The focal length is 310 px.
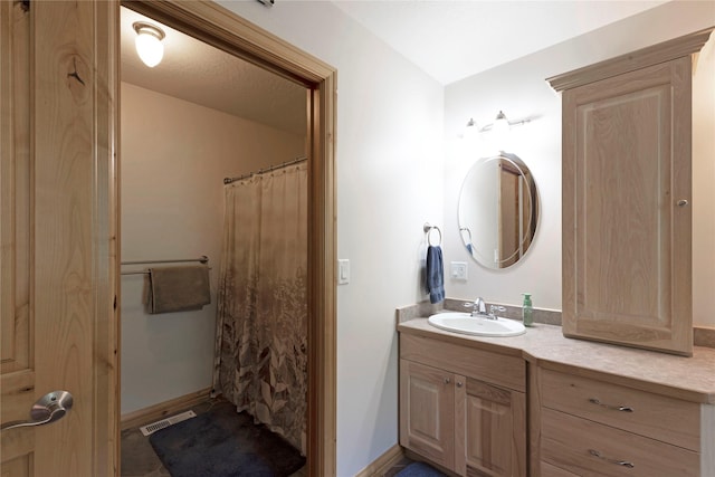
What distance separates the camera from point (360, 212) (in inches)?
65.9

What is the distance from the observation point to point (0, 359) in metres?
0.74

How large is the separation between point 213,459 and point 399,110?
2.41 metres

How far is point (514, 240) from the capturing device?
2010 mm

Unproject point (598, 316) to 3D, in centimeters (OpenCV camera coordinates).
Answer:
(117, 38, 151)

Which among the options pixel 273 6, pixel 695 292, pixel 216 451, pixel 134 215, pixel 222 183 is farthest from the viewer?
pixel 222 183

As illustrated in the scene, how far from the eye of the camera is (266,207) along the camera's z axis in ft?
7.60

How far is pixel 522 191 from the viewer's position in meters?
1.99

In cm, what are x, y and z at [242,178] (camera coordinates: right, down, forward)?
(-94, -50, 255)

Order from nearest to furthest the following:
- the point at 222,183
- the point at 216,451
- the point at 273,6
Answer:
the point at 273,6 → the point at 216,451 → the point at 222,183

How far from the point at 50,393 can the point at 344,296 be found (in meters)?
1.07

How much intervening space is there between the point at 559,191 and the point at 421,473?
181cm

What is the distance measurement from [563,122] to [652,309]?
3.20ft

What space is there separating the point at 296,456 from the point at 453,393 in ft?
3.48

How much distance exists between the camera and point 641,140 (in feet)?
4.59

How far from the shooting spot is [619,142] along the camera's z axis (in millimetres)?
1454

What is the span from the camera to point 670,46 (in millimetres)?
1310

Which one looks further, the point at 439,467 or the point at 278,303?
the point at 278,303

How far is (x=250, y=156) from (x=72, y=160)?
2.21 metres

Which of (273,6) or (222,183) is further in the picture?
(222,183)

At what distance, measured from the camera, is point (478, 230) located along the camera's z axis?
215 cm

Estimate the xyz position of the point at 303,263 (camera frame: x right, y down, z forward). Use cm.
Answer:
(-35, 16, 202)
